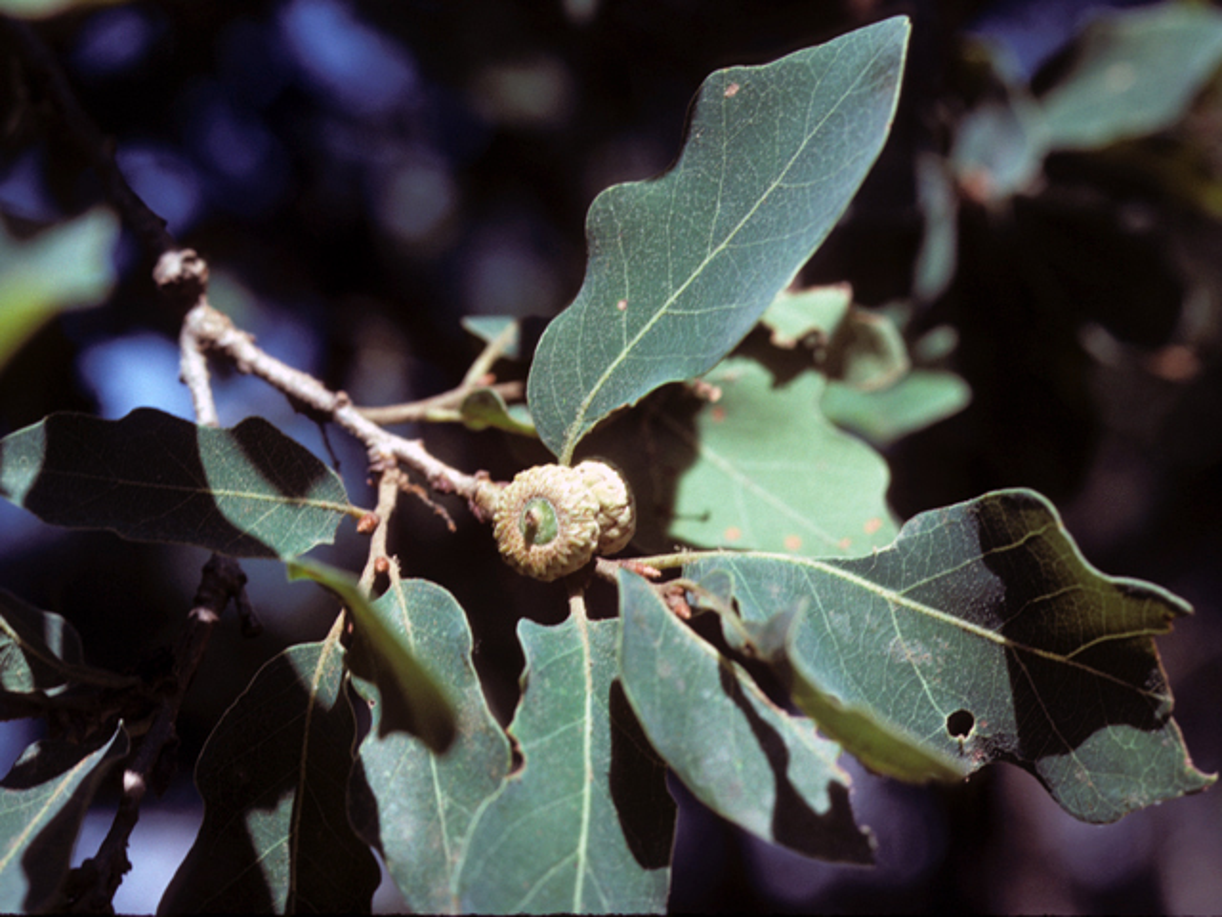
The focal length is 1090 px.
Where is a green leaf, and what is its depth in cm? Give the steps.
Pixel: (982, 656)
Edge pixels: (692, 564), (1211, 778)
Span in the image = sqrt((1211 - 692)**2 + (778 - 564)**2) = 561 px
True span ~ 6.2 cm
Depth = focal length * true span / span in the image = 1090 * 6.2 / 561 = 12.0 cm
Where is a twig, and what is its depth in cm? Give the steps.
Pixel: (331, 405)
Edge pixels: (189, 318), (487, 501)
Span in the image = sqrt((487 - 189)**2 + (501 - 318)**2) = 350 px
True span ~ 5.0 cm
Depth = focal length * true span / span in the image = 1090 * 5.0 / 350 = 15.6 cm
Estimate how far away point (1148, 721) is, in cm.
11.5
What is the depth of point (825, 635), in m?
0.12
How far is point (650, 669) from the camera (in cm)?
11.2
